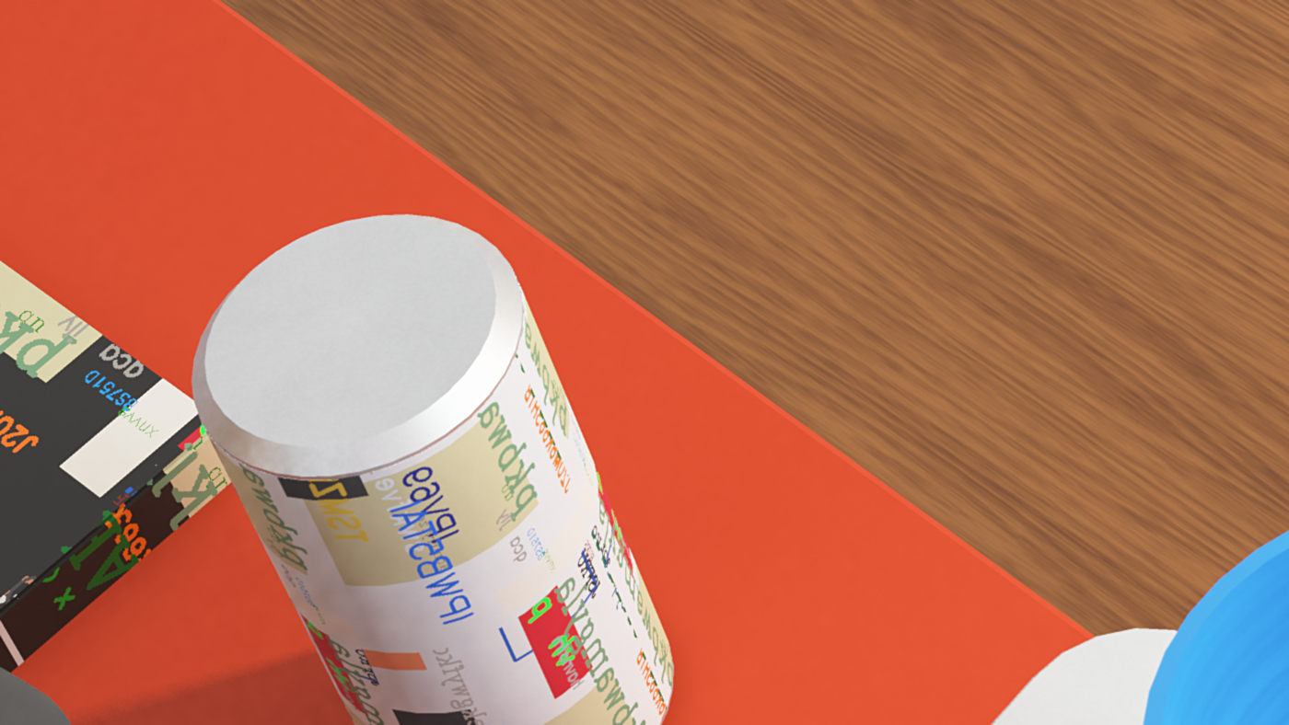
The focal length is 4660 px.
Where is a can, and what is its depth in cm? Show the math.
Pixel: (427, 484)
Edges: (274, 566), (583, 438)
Apparent size = √((583 - 274)² + (566 - 438)²) = 334 px
Physical size ≈ 6.5 cm
Distance from the camera = focal length · physical size / apparent size = 4660 · 6.5 / 334 = 90.7 cm
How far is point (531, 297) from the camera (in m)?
1.053
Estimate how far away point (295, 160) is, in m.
1.103
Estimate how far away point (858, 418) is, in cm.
183.5
